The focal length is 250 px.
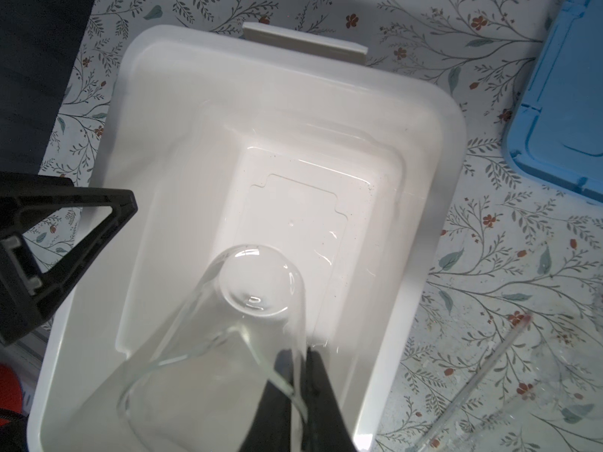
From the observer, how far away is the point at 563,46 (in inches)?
10.69

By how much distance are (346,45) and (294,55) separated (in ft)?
0.129

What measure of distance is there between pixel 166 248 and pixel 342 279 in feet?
0.672

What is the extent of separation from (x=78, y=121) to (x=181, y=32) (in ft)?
1.148

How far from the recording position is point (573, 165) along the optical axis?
0.894 feet

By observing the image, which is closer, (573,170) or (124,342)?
(124,342)

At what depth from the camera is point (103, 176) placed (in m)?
0.185

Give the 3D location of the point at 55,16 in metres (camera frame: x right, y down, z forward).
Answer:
(-0.380, -0.304, 0.380)

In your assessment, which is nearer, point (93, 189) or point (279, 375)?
point (279, 375)

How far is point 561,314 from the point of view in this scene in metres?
0.281

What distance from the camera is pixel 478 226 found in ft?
0.968

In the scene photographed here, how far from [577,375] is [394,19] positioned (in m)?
0.431

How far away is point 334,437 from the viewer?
59 millimetres

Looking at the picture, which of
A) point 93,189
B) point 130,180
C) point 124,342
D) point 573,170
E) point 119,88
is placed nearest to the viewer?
point 93,189

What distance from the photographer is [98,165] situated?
18.5 cm

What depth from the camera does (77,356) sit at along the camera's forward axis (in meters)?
0.207

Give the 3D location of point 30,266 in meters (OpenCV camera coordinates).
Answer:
(-0.134, 0.019, 0.124)
